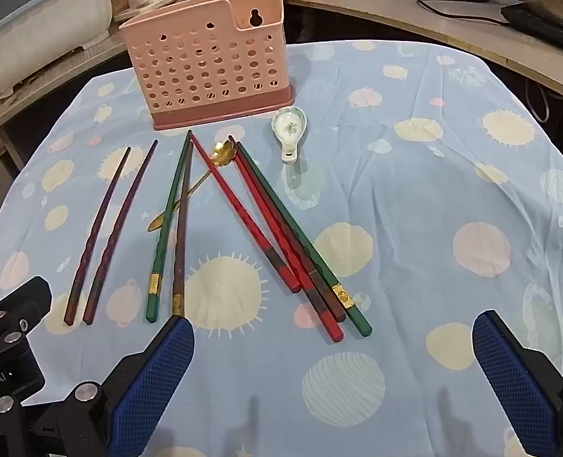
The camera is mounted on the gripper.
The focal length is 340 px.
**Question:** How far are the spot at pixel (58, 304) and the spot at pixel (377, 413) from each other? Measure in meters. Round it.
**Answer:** ~0.27 m

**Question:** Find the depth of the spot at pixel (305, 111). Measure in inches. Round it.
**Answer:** ~15 in

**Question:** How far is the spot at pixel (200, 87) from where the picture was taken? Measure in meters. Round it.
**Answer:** ~0.37 m

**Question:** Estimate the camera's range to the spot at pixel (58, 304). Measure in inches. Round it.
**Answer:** ~10 in

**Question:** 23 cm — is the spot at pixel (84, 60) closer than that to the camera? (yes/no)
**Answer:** no

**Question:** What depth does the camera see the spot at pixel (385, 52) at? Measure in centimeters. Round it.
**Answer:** ~45 cm

